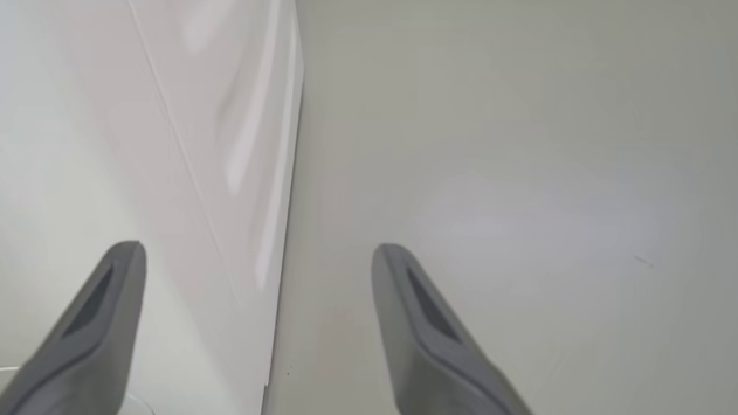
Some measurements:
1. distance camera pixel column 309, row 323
18.3 in.
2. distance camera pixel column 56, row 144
6.6 in.
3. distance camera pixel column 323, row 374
17.1 in.
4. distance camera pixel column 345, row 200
22.0 in.
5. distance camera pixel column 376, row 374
17.1 in.
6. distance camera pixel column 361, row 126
24.8 in.
